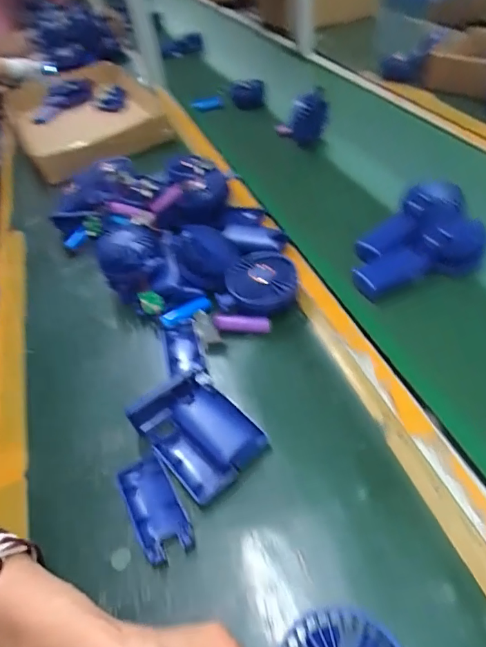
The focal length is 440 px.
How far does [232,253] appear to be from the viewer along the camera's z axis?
0.59m

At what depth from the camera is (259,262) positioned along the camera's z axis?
1.857 ft

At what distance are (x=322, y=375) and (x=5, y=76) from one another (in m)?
1.34

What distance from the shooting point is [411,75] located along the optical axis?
102.5cm

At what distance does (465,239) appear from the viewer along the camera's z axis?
0.57 m

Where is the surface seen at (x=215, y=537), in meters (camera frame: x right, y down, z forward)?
(-0.023, 0.184, 0.380)

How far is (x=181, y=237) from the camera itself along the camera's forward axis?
23.02 inches

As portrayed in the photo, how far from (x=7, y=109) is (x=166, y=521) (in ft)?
4.69

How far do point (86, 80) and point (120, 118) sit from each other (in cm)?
17.0

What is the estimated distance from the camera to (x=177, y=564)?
37.0 cm

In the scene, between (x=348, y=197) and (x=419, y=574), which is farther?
(x=348, y=197)

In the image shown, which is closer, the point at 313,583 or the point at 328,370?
the point at 313,583

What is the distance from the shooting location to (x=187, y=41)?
1.49 meters

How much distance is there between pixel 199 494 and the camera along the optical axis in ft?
1.33

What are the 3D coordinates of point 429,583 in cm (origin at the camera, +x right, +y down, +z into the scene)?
(14.1, 19.6, 33.5)

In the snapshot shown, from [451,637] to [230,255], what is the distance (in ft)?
1.46

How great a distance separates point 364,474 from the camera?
0.39 m

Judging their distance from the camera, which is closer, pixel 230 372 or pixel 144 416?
pixel 144 416

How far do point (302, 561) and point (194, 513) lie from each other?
100mm

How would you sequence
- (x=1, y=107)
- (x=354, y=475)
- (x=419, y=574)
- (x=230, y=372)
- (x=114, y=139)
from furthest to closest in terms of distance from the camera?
(x=1, y=107)
(x=114, y=139)
(x=230, y=372)
(x=354, y=475)
(x=419, y=574)

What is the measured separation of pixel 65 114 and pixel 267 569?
1356 mm

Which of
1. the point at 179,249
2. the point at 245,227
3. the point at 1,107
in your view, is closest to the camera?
the point at 179,249

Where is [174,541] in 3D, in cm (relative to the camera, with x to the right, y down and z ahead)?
(-5.9, 18.6, 37.8)
